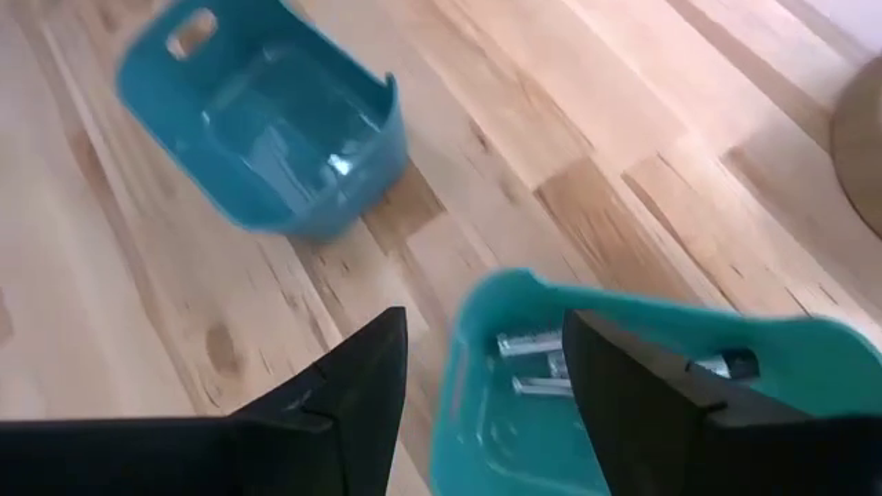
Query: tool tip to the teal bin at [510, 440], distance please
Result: Around 133 millimeters.
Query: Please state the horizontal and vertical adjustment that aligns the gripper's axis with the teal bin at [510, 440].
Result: 18 millimeters right, 108 millimeters down.
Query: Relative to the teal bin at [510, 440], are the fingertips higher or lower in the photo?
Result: Higher.
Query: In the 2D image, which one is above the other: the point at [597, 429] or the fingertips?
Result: The fingertips.
